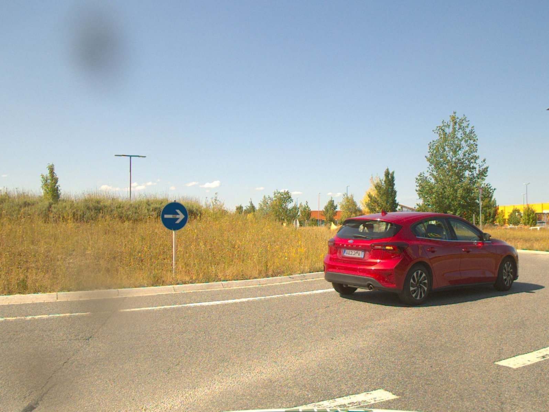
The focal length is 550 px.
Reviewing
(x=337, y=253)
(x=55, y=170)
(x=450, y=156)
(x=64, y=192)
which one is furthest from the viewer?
(x=450, y=156)

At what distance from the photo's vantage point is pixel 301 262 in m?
13.7

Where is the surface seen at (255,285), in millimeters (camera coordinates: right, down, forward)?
(-381, 1528, 11202)

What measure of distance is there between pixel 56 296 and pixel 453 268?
6729 millimetres

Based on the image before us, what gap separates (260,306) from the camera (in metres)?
8.74

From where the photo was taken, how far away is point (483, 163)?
167ft

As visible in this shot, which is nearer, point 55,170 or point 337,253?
point 337,253

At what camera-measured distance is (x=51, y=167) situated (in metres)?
19.6

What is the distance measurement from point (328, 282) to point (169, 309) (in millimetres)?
2544

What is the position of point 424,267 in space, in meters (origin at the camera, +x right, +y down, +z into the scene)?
(2.42, 0.94, 8.85)

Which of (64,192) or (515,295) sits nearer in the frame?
(515,295)

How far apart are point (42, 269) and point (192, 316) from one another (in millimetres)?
5716

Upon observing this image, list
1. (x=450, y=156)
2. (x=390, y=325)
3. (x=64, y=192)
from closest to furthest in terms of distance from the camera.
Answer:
(x=390, y=325) → (x=64, y=192) → (x=450, y=156)

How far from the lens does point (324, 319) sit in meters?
7.82

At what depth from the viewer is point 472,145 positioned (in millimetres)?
48759

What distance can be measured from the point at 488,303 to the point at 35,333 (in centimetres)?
661

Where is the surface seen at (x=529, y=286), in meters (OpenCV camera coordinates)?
(5.11, 1.53, 10.89)

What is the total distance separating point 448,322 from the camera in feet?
24.0

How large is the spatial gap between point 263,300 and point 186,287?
1.95 metres

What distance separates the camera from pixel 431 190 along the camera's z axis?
49658mm

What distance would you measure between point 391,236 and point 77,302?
5.23 m

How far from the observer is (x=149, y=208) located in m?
18.6

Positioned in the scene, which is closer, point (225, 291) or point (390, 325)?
point (390, 325)
